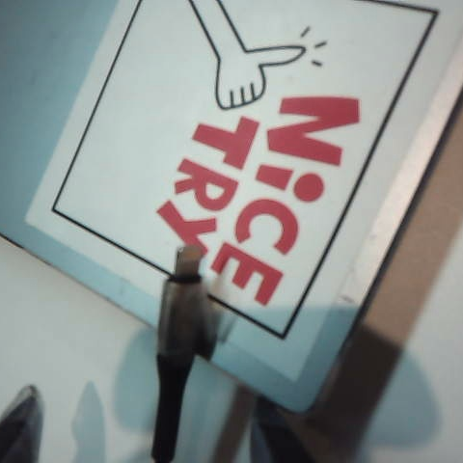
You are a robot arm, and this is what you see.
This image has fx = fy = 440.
required fingertip move to reach the laptop = Left 1 cm / up 4 cm / forward 6 cm
